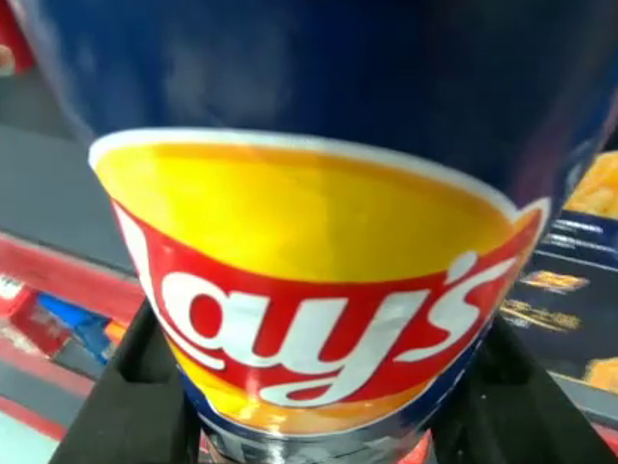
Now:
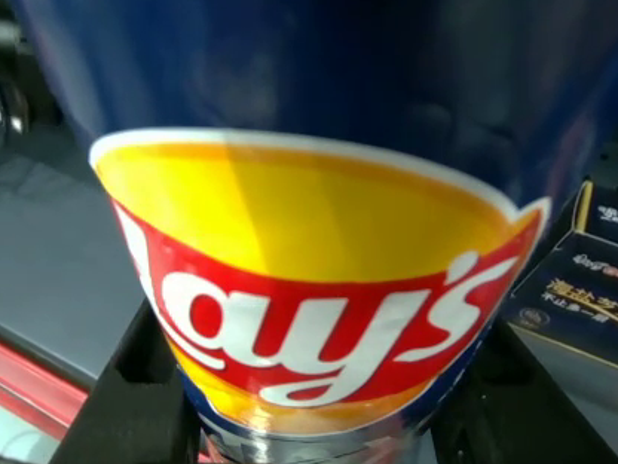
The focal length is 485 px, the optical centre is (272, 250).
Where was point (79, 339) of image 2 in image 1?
[111, 248]
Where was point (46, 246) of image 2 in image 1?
[84, 194]
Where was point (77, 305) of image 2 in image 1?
[109, 228]
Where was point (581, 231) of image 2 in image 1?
hidden
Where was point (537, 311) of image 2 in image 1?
hidden
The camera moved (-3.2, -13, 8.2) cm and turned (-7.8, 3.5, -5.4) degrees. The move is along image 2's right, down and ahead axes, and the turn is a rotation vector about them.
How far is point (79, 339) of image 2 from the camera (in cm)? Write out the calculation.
In image 1: (111, 248)
Lens distortion: small
With the camera's turn undone = (111, 248) rotated by (7.8, -3.5, 5.4) degrees = (79, 164)
Parallax in y = 164 - 339 = -175 px
Pixels from centre = 164 - 250 = -86 px
Depth = (focal length * move down - pixels from centre * move ahead) / parallax = (485 * (-13) - (-86) * 8.2) / (-175) = (-6305 - (-705.2)) / (-175) = -5599.8 / (-175) = 32.0 cm
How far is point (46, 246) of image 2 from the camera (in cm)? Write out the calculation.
In image 1: (84, 194)
Lens distortion: small
With the camera's turn undone = (84, 194) rotated by (7.8, -3.5, 5.4) degrees = (53, 103)
Parallax in y = 103 - 246 = -143 px
Pixels from centre = 103 - 250 = -147 px
Depth = (focal length * move down - pixels from centre * move ahead) / parallax = (485 * (-13) - (-147) * 8.2) / (-143) = (-6305 - (-1205.4)) / (-143) = -5099.6 / (-143) = 35.7 cm
